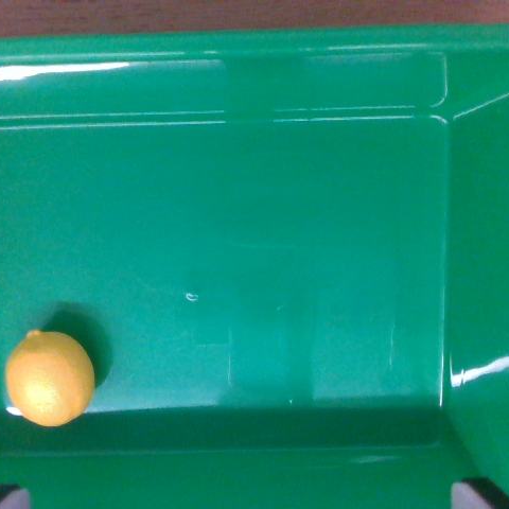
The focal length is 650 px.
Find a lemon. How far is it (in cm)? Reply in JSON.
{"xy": [49, 380], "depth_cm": 40.3}
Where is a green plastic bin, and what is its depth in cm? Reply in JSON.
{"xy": [495, 213], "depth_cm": 36.9}
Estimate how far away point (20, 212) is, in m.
0.442
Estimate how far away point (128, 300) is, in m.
0.450
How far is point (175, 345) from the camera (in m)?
0.454
